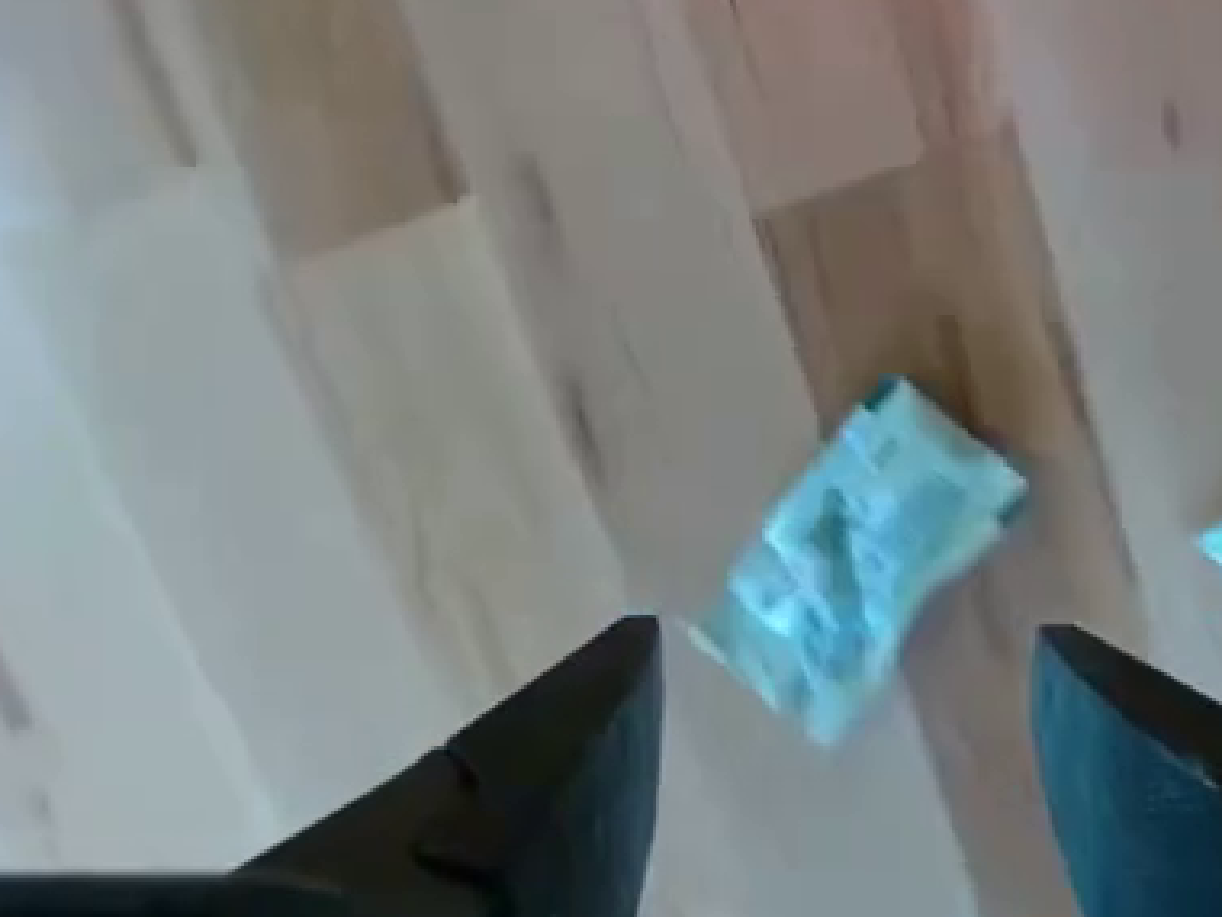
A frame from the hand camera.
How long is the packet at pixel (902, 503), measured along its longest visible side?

60 mm

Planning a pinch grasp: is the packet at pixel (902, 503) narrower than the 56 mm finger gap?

yes

